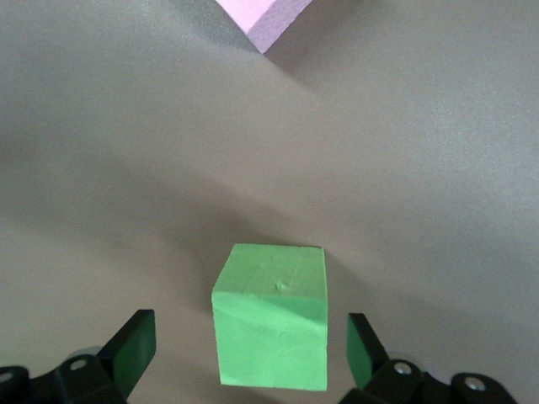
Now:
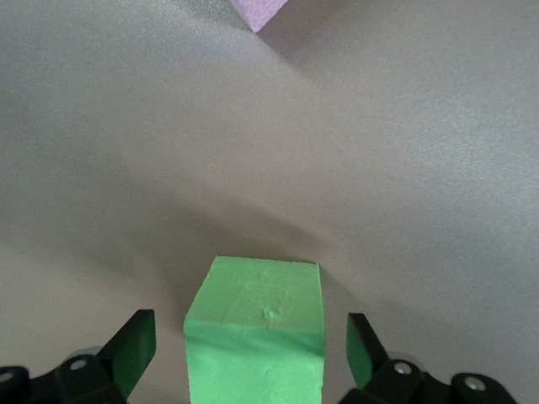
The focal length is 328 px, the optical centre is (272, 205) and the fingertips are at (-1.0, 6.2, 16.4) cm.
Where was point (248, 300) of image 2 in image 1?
[263, 276]
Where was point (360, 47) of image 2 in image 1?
[351, 61]
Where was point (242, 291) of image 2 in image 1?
[258, 270]
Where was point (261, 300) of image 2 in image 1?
[274, 276]
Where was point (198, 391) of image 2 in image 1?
[224, 352]
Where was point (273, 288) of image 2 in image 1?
[284, 267]
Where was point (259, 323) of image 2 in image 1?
[273, 293]
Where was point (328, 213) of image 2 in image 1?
[331, 203]
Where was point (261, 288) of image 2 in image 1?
[274, 267]
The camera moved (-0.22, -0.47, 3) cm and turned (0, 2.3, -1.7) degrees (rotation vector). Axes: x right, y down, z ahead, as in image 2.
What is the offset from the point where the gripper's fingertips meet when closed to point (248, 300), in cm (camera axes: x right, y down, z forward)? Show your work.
Same point in image 1: (263, 276)
Lens distortion: small
With the camera's turn undone = (263, 276) rotated by (0, -2.3, 1.7) degrees = (248, 276)
Parallax in y = 276 − 300 = -24 px
Pixels from centre = 276 − 205 = 71 px
Depth = (focal length × move down − pixels from centre × move ahead) ÷ parallax = (328 × (-0.47) − 71 × 3) ÷ (-24) = (-154.16 − 213) ÷ (-24) = -367.16 ÷ (-24) = 15.3 cm
Right of the camera = (x − centre x) × depth ÷ focal length = (248 − 272) × 15.3 ÷ 328 = -1.1 cm
Down from the camera = (y − centre y) × depth ÷ focal length = (300 − 205) × 15.3 ÷ 328 = 4.4 cm
Offset = (right, down, depth) − fingertips = (-1.1, 4.4, 15.3) − (-1.0, 6.2, 16.4) = (-0.1, -1.8, -1.1) cm
If I closed now, would that point be between the fingertips? no
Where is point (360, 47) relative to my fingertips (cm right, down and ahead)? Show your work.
Same point in image 1: (351, 61)
Lens distortion: small
With the camera's turn undone = (351, 61) rotated by (0, -2.3, 1.7) degrees = (341, 64)
Parallax in x = 341 − 360 = -19 px
Pixels from centre = 341 − 272 = 69 px
Depth = (focal length × move right − pixels from centre × move ahead) ÷ parallax = (328 × (-0.22) − 69 × 3) ÷ (-19) = (-72.16 − 207) ÷ (-19) = -279.16 ÷ (-19) = 14.7 cm
Right of the camera = (x − centre x) × depth ÷ focal length = (360 − 272) × 14.7 ÷ 328 = 3.9 cm
Down from the camera = (y − centre y) × depth ÷ focal length = (47 − 205) × 14.7 ÷ 328 = -7.1 cm
Offset = (right, down, depth) − fingertips = (3.9, -7.1, 14.7) − (-1.0, 6.2, 16.4) = (4.9, -13.3, -1.7) cm
If I closed now, would that point be between the fingertips? no
